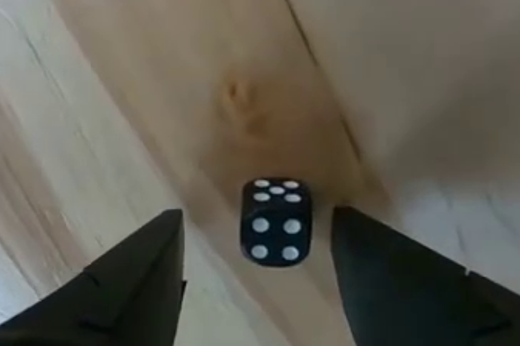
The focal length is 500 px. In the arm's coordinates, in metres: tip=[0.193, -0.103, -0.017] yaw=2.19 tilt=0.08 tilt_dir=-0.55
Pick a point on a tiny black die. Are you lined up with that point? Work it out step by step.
Tiny black die: pixel (274, 223)
Going straight down, the gripper lands at: (264, 227)
Error right in the picture ≈ 0.001 m
Error up in the picture ≈ 0.009 m
Picture right, in the arm's axes = (cos(yaw), sin(yaw)) = (cos(2.19), sin(2.19)) = (-0.580, 0.814)
Picture up, in the arm's axes = (-sin(yaw), cos(yaw)) = (-0.814, -0.580)
Move = error right × picture right + error up × picture up = 0.001 × (-0.580, 0.814) + 0.009 × (-0.814, -0.580) = (-0.008, -0.004) m
New position = tip + move = (0.193, -0.103) + (-0.008, -0.004) = (0.185, -0.107) m
Distance to move = √((-0.008)² + (-0.004)²) = 0.009 m
Lined up (within 0.02 m)? 0.009 < 0.02, so yes
